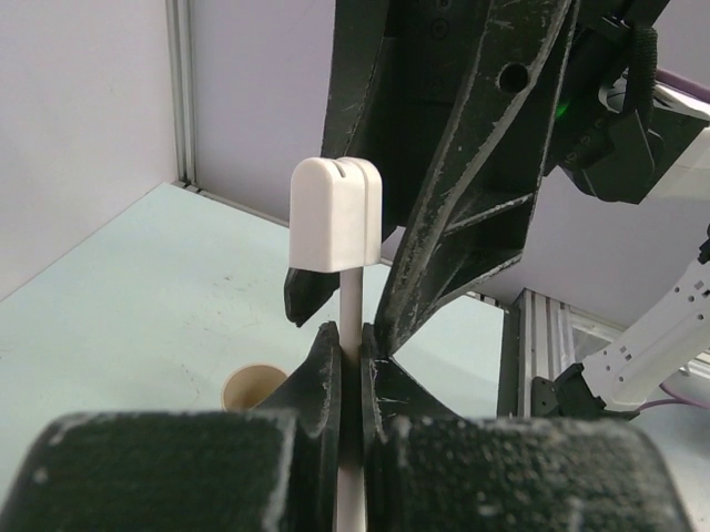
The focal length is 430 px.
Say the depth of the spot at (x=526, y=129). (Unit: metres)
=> That's 0.136 metres.
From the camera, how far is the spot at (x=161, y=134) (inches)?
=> Somewhere near 31.1 inches.
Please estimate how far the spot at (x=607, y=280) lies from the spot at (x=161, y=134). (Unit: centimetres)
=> My estimate is 86.1 centimetres.
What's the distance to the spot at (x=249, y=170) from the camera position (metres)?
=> About 0.862 metres from the camera.
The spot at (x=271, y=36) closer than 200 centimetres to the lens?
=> yes
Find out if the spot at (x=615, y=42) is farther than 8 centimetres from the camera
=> yes
